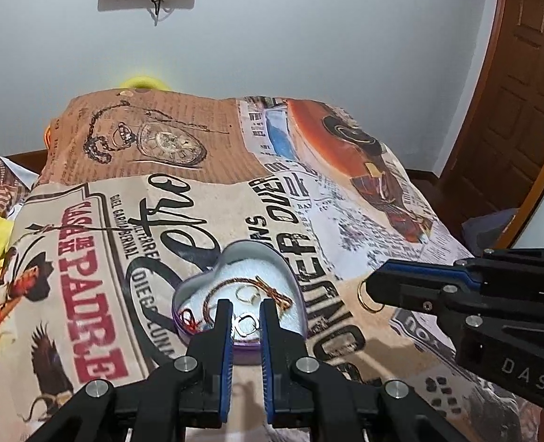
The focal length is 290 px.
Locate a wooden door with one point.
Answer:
[531,87]

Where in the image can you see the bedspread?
(342, 224)

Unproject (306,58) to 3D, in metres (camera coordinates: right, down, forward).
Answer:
(0.187, -0.810, 1.279)

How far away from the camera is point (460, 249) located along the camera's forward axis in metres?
0.385

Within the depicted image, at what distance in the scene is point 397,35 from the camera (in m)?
1.293

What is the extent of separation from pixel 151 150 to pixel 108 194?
145 millimetres

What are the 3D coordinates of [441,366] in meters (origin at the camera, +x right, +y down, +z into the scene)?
(0.147, 0.119, 0.191)

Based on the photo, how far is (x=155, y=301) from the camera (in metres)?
0.223

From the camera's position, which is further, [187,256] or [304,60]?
[304,60]

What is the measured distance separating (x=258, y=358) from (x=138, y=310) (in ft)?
0.344

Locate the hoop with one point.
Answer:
[371, 297]

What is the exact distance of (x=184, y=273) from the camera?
0.244 m

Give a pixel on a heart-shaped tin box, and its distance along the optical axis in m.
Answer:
(246, 267), 0.239 m

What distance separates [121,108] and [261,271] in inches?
17.46

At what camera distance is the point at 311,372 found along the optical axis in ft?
0.247

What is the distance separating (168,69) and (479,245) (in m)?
1.833

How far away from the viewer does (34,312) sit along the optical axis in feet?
0.563

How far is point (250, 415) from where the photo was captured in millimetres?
165

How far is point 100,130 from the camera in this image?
1.390 ft

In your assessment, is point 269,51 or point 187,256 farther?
point 269,51
